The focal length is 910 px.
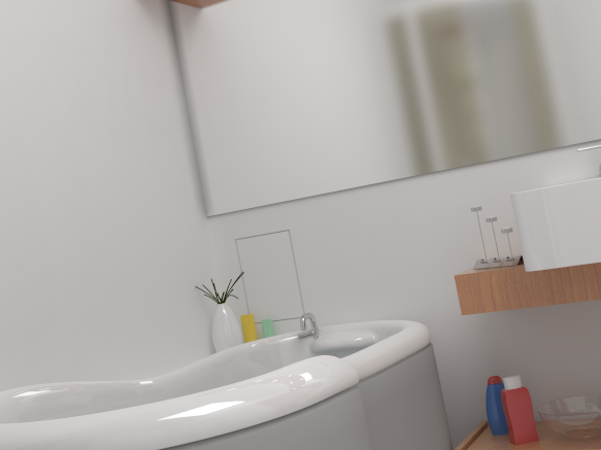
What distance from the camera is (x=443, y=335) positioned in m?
3.24

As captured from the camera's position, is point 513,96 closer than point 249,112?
Yes

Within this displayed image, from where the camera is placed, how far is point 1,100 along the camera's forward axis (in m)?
2.64

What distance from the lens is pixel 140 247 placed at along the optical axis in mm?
3161

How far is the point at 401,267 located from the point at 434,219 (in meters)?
0.21

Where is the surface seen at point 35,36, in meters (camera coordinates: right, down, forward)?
(-0.84, -0.60, 2.83)

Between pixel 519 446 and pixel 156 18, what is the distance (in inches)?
79.2

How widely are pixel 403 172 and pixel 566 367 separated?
2.73 feet

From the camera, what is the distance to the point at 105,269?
2966 mm

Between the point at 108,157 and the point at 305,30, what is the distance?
879 millimetres

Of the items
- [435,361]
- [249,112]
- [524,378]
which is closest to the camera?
[435,361]

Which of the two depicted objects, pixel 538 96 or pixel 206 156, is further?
pixel 206 156

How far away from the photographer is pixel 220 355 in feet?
10.1

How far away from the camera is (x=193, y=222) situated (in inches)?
138

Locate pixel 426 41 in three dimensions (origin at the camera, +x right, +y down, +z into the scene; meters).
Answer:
(0.43, -0.63, 3.17)

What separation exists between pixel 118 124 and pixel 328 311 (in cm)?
103

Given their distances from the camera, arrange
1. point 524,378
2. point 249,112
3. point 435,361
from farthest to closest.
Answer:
point 249,112, point 524,378, point 435,361

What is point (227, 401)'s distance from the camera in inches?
68.5

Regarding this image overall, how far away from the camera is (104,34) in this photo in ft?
10.4

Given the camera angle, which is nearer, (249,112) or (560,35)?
(560,35)

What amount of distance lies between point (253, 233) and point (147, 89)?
2.24 ft

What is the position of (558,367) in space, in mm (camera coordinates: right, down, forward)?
(835, 461, 3086)

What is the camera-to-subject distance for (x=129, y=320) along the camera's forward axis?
9.96ft
